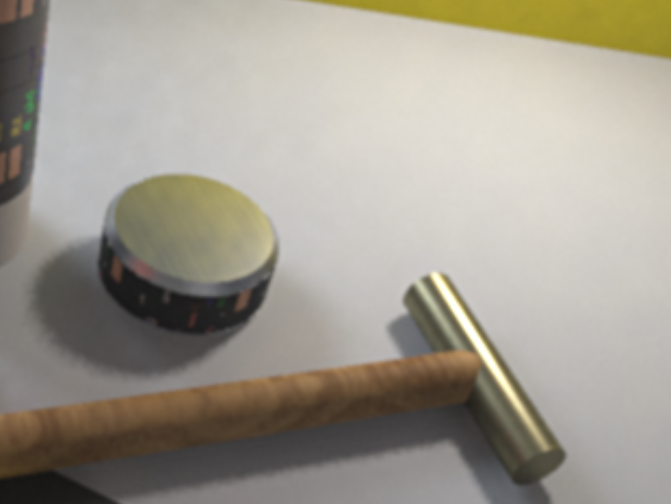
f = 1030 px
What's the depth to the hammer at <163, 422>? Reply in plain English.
Estimated at 41 cm.
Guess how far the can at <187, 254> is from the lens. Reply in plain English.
Roughly 47 cm from the viewpoint.
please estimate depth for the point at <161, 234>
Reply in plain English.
48 cm or so.
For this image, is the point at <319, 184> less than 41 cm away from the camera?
no
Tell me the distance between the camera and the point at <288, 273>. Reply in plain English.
Its depth is about 53 cm.
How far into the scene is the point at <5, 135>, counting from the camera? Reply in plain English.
I'd estimate 43 cm.
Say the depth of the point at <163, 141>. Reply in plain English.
The point at <163, 141> sits about 59 cm away.
